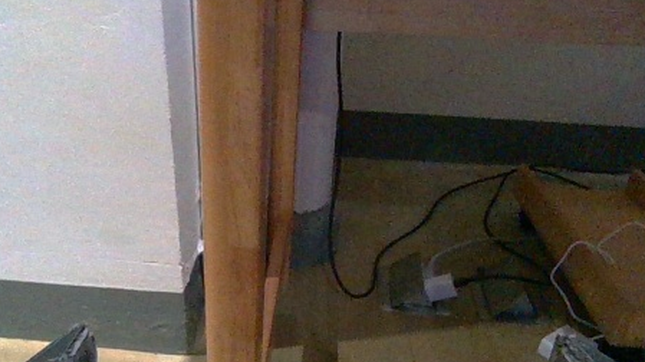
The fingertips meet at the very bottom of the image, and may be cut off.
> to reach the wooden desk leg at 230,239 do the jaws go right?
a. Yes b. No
b
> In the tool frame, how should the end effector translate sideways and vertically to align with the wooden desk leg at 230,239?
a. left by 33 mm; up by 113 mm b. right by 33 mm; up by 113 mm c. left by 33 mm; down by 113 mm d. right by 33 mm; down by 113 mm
c
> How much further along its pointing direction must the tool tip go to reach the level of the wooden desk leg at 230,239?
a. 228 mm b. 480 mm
a
